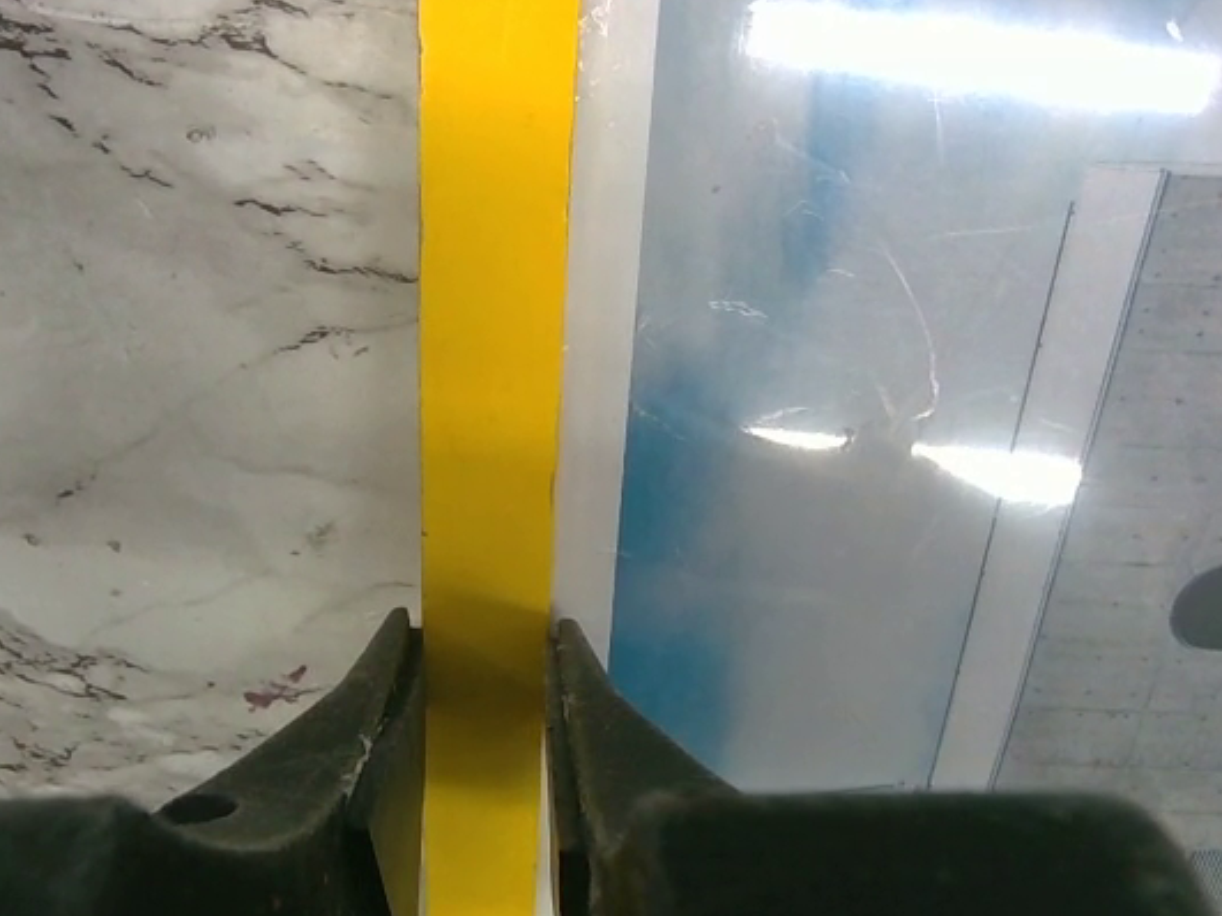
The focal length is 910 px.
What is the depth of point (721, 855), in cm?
3.7
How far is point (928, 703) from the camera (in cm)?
16.3
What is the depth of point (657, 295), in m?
0.14
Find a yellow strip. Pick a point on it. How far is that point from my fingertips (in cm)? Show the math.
Where the fingertips would meet: pixel (503, 643), depth ≈ 14.9 cm
Yellow strip: pixel (498, 24), depth ≈ 10.7 cm
Ahead = object depth - fingertip depth = 10.7 - 14.9 = -4.2 cm
Right of the fingertips ≈ 0.1 cm
Down from the fingertips ≈ -7.9 cm
Straight-line distance = √(ahead² + right² + down²) = √((-4.2)² + 0.1² + (-7.9)²) = 8.9 cm
